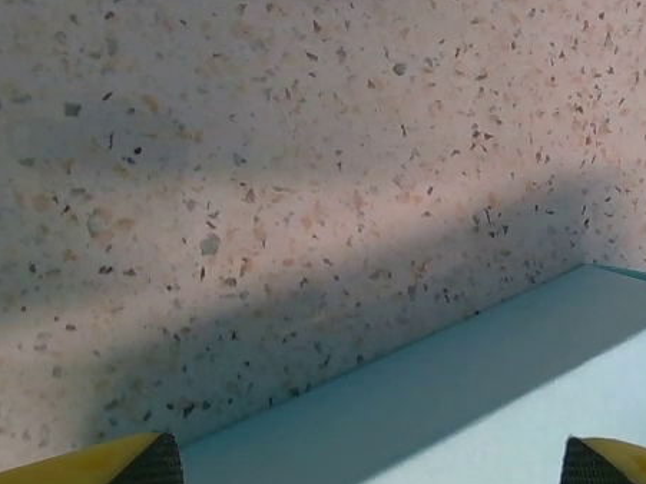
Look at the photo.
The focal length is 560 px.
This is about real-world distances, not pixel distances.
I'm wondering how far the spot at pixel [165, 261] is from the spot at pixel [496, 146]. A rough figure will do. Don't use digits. Nine centimetres.
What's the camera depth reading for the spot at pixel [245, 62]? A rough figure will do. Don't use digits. Thirteen centimetres.
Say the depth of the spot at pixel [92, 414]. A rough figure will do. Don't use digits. Thirteen centimetres.
